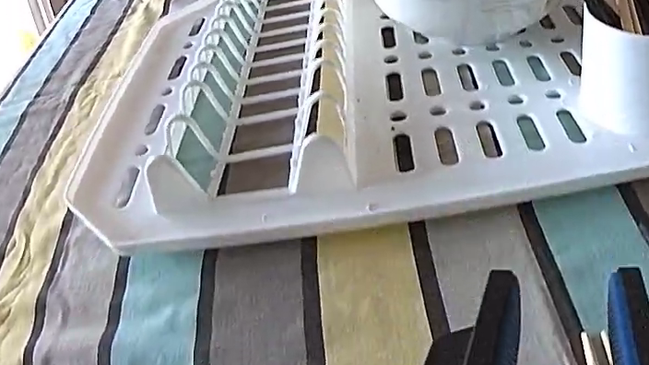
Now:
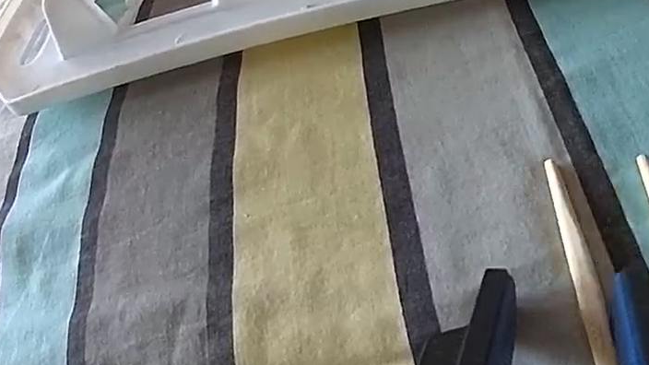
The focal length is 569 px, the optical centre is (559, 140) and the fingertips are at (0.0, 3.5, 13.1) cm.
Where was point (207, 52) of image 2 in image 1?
[290, 234]
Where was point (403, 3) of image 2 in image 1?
[443, 211]
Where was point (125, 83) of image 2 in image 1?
[220, 247]
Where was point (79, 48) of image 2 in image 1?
[173, 207]
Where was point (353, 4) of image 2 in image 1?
[406, 210]
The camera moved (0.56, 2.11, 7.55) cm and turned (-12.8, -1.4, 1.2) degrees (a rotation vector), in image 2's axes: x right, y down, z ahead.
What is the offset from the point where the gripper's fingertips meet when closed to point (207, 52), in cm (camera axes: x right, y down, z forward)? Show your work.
In image 1: (290, 234)
Lens distortion: too large to triangulate
Depth by eye ≈ 16.3 cm
Right of the camera ≈ -11.8 cm
Down from the camera ≈ -2.9 cm
Offset = (right, down, depth) − fingertips = (-11.8, -2.9, 16.3) − (0.0, 3.5, 13.1) = (-11.8, -6.4, 3.2) cm
Between the fingers? no
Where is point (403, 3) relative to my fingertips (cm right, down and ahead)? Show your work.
In image 1: (443, 211)
Lens distortion: too large to triangulate
Depth by eye ≈ 17.7 cm
Right of the camera ≈ -5.1 cm
Down from the camera ≈ -4.5 cm
Offset = (right, down, depth) − fingertips = (-5.1, -4.5, 17.7) − (0.0, 3.5, 13.1) = (-5.1, -8.0, 4.6) cm
Between the fingers? no
